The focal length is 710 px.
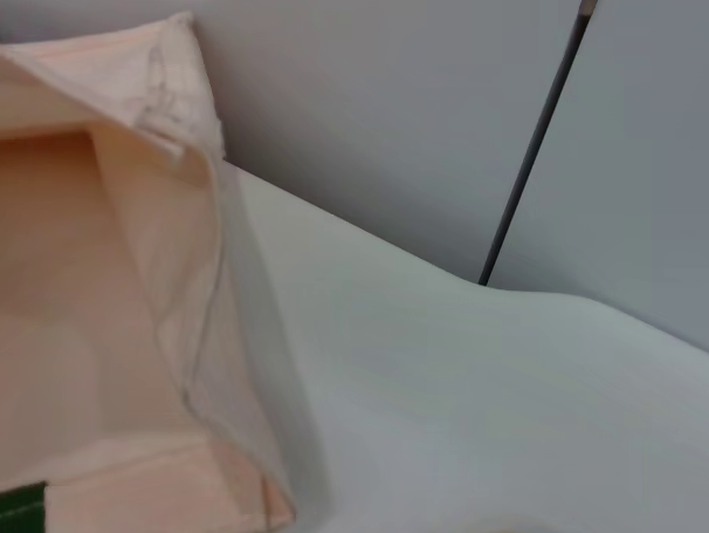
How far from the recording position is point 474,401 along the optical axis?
277 millimetres

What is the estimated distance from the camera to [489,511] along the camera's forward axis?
246 millimetres

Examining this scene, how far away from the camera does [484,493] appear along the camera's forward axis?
0.250 meters

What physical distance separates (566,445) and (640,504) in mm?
31

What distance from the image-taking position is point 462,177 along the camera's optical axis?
32.1cm

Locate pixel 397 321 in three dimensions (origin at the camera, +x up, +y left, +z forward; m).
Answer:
(-0.023, -0.018, 0.300)

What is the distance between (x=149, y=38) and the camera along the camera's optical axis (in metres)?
0.368

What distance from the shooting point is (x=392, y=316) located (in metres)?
0.301

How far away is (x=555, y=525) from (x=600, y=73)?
0.524ft

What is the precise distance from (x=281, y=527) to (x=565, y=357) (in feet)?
0.450

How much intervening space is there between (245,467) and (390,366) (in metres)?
0.071

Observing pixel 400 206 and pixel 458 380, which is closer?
pixel 458 380

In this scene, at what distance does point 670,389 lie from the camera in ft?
0.953

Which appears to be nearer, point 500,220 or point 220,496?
point 220,496

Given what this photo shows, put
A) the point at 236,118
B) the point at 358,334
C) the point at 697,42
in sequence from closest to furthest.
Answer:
the point at 697,42 < the point at 358,334 < the point at 236,118

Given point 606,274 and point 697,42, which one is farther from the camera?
point 606,274

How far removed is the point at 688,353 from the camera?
0.302 m

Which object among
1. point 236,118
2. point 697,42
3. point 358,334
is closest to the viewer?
point 697,42

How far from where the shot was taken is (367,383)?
0.276 metres

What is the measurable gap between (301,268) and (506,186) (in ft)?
0.318

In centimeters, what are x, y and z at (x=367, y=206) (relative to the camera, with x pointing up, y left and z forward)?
(3.1, -0.7, 37.0)

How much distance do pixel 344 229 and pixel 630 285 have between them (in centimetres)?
12.9

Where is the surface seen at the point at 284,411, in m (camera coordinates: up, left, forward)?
(-0.053, 0.026, 0.260)
